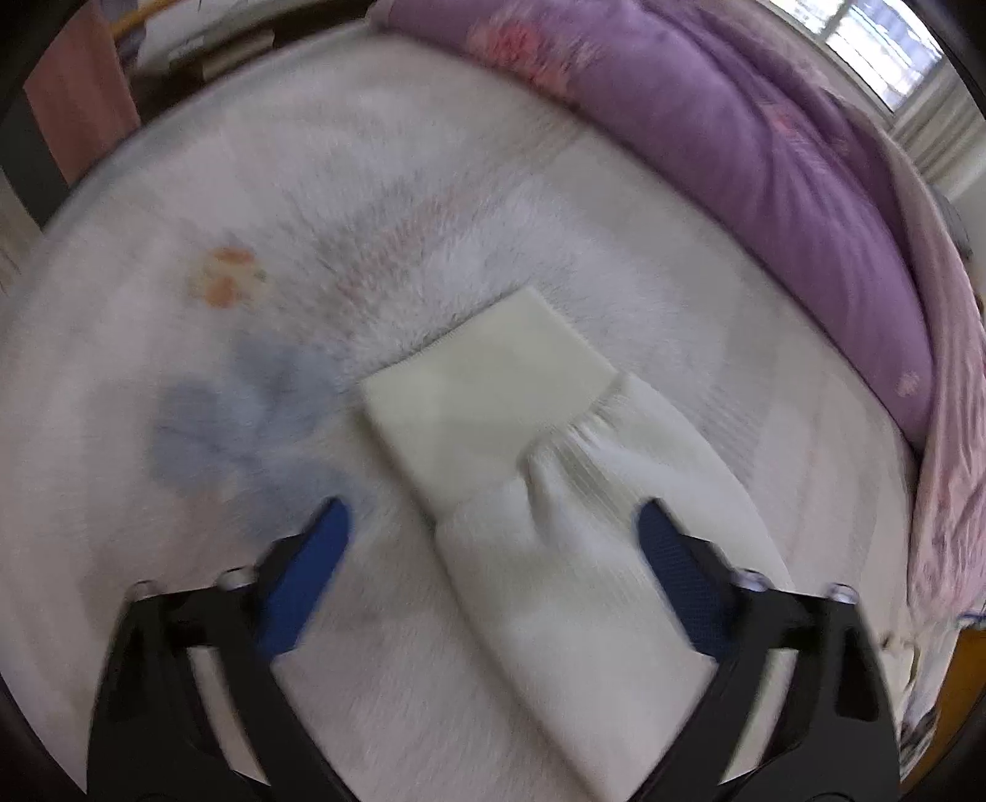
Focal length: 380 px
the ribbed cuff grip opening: 63 mm
